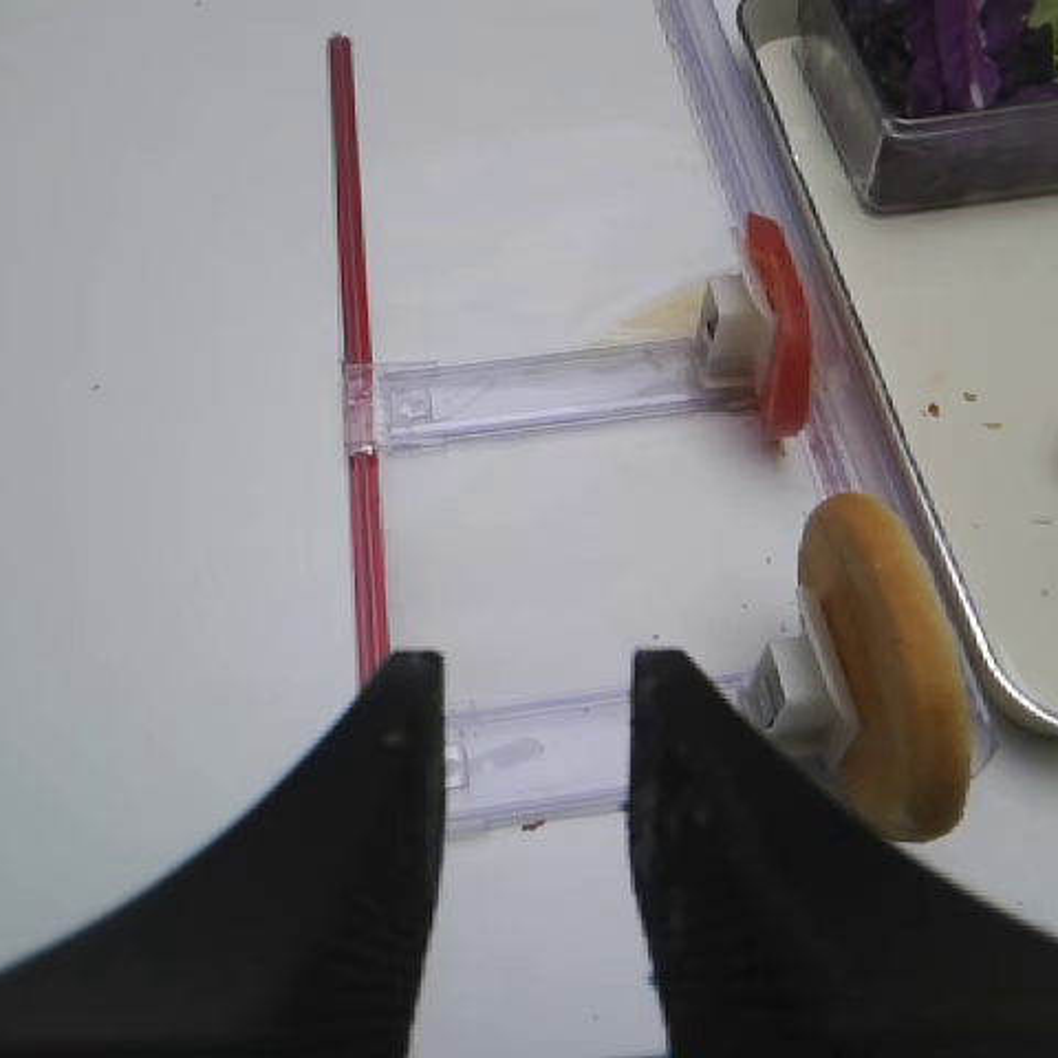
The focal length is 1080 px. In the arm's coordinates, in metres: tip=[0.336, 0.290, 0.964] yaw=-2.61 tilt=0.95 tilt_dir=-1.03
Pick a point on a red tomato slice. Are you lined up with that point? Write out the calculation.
Red tomato slice: pixel (785, 397)
Going straight down, the gripper lands at: (544, 1002)
Offset right in the image ≈ 0.084 m
Offset up in the image ≈ 0.176 m
Image right, in the arm's axes = (cos(yaw), sin(yaw)) = (cos(-2.61), sin(-2.61)) = (-0.862, -0.507)
Image up, in the arm's axes = (-sin(yaw), cos(yaw)) = (0.507, -0.862)
Move = offset right × image right + offset up × image up = 0.084 × (-0.862, -0.507) + 0.176 × (0.507, -0.862) = (0.017, -0.194) m
New position = tip + move = (0.336, 0.290) + (0.017, -0.194) = (0.353, 0.096) m
Length of the move = √(0.017² + (-0.194)²) = 0.195 m
Lined up (within 0.02 m)? 0.195 ≥ 0.02, so no
